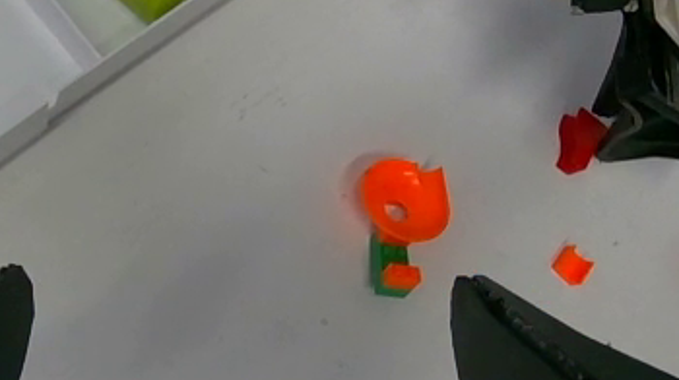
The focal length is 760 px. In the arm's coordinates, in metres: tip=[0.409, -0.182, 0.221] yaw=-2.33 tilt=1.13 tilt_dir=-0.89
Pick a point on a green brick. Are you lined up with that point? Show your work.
Green brick: pixel (387, 256)
Going straight down, the gripper lands at: (132, 333)
Offset right in the image ≈ 0.122 m
Offset up in the image ≈ 0.040 m
Image right, in the arm's axes = (cos(yaw), sin(yaw)) = (cos(-2.33), sin(-2.33)) = (-0.688, -0.725)
Image up, in the arm's axes = (-sin(yaw), cos(yaw)) = (0.725, -0.688)
Move = offset right × image right + offset up × image up = 0.122 × (-0.688, -0.725) + 0.040 × (0.725, -0.688) = (-0.055, -0.116) m
Goal = tip + move = (0.409, -0.182) + (-0.055, -0.116) = (0.354, -0.298) m
Distance to move = √((-0.055)² + (-0.116)²) = 0.128 m
Lined up (within 0.02 m)? 0.128 ≥ 0.02, so no
